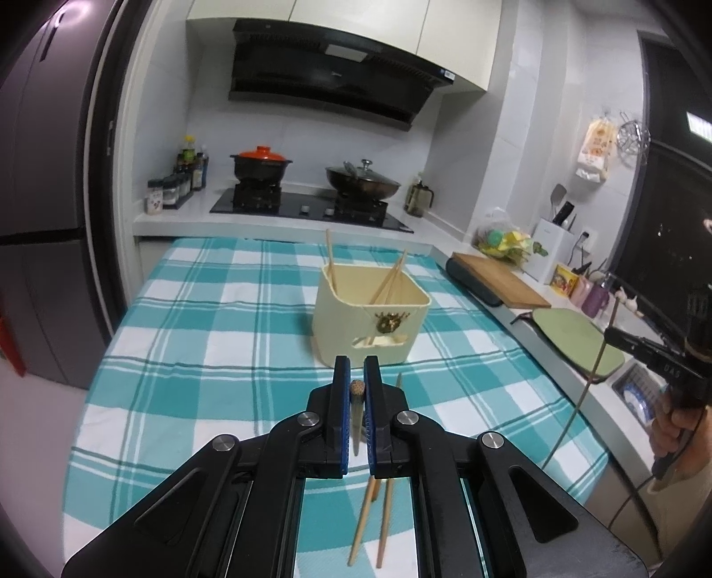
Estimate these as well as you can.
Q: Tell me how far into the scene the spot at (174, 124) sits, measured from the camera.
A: I'd say 75.7 centimetres.
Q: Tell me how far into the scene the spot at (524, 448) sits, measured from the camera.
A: I'd say 32.7 centimetres.
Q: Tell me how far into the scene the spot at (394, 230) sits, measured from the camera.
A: I'd say 99.8 centimetres.
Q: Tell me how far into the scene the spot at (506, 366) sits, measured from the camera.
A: I'd say 51.4 centimetres.
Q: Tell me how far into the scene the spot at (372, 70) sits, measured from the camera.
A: I'd say 87.0 centimetres.
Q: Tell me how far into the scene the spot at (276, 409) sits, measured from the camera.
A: I'd say 33.1 centimetres.
